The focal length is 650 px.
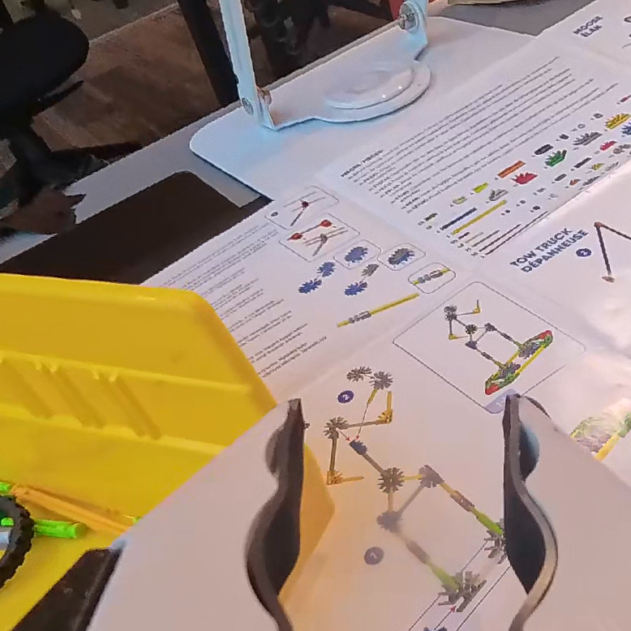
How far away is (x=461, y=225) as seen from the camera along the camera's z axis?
1.127 feet

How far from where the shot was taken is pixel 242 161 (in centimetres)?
46.9

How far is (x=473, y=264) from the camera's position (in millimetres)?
316

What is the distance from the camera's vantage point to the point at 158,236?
0.429 metres

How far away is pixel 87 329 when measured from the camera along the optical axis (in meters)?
0.190

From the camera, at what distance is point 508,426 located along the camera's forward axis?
12.6 centimetres

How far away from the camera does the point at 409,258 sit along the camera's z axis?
0.333 meters
